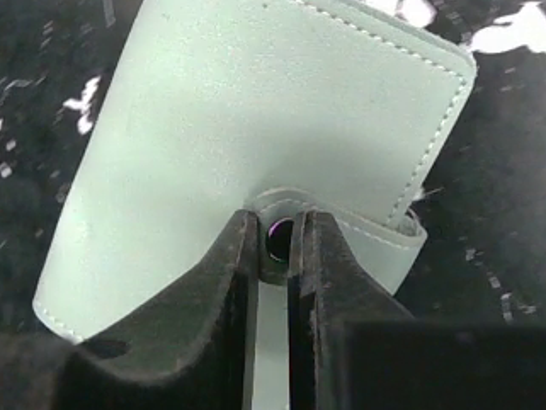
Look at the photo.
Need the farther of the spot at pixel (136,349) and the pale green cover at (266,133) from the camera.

the pale green cover at (266,133)

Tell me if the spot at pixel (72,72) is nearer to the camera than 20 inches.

yes

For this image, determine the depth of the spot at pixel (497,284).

6.4 inches

